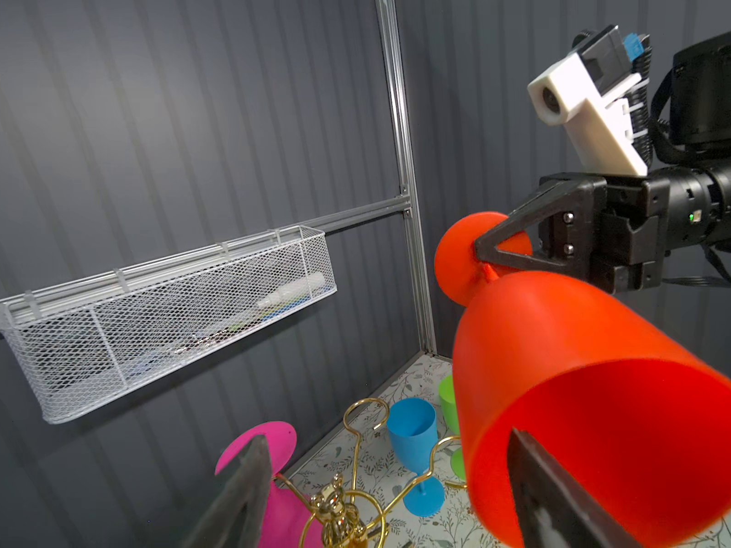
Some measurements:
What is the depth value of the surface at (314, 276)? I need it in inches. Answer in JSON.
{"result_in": 22.0}
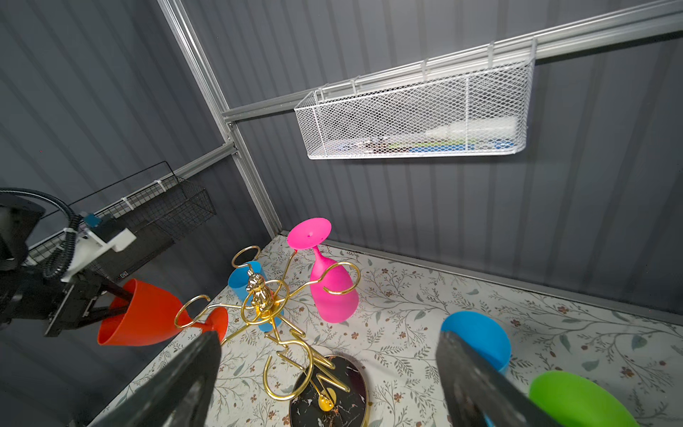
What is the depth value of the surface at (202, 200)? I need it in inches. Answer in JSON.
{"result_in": 29.8}
